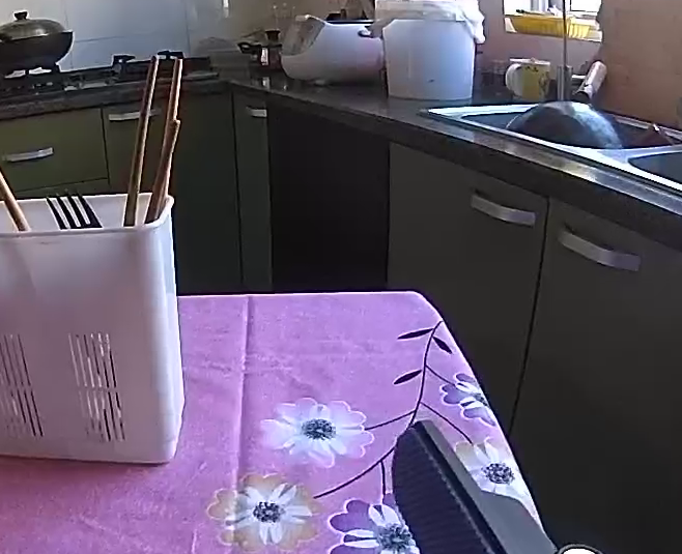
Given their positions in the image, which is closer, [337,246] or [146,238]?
[146,238]

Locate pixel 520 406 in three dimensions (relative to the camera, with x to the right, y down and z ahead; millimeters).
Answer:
(273, 186, 910)

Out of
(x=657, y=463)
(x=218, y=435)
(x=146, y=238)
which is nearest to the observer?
(x=146, y=238)

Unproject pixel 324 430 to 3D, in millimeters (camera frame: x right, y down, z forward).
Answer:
(-8, 100, 414)

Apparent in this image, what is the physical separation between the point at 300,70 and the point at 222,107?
36.7 centimetres

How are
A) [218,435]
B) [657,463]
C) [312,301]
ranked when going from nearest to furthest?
[218,435]
[312,301]
[657,463]

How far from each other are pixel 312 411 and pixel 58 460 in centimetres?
17.4

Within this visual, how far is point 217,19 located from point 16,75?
82.6 cm

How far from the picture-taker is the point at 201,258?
78.94 inches

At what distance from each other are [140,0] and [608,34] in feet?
5.447

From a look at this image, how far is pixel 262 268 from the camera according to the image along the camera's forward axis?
1.909m

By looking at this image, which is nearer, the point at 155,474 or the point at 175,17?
the point at 155,474

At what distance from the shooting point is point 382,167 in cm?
117.0

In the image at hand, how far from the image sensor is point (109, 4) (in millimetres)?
2061

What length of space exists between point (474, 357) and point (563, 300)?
0.241 metres

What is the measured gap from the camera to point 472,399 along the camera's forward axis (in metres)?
0.450

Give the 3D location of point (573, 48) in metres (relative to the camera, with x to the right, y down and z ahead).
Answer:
(0.557, -0.503, 1.331)

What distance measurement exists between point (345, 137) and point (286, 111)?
0.311 metres

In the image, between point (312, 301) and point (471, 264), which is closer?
point (312, 301)

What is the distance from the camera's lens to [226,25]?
2.290 m

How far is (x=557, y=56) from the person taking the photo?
1402mm

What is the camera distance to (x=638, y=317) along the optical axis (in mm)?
677

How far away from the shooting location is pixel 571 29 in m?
1.336
